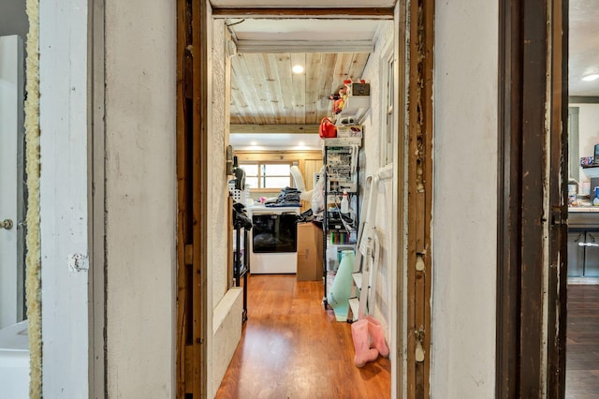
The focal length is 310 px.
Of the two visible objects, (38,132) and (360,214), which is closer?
(38,132)

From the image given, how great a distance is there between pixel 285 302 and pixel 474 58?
115 inches

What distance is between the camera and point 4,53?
1381 millimetres

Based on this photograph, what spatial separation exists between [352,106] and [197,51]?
80.0 inches

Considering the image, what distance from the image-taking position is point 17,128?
1.33 metres

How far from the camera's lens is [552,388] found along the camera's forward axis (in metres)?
0.80

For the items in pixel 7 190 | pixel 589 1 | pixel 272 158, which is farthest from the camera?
pixel 272 158

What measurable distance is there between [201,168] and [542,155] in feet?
3.75

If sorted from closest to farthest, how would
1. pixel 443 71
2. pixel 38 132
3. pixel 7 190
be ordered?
1. pixel 38 132
2. pixel 443 71
3. pixel 7 190

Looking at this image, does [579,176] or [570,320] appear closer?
[570,320]

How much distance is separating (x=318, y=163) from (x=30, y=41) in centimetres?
601

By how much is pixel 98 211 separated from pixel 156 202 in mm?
369

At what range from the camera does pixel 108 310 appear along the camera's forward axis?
29.3 inches

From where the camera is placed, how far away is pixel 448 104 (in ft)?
3.68

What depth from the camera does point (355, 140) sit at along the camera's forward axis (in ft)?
11.0

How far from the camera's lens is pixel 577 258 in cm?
372

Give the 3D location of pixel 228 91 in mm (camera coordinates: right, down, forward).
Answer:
(-541, -827, 2377)

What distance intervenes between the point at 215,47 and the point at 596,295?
4245 millimetres

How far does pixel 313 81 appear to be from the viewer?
364cm

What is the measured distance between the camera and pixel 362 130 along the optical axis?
3.33 meters

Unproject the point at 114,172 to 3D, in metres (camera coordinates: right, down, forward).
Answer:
(-0.47, -0.07, 0.78)

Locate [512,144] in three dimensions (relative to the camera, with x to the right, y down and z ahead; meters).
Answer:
(0.54, -0.14, 0.79)

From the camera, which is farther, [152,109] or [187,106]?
[187,106]
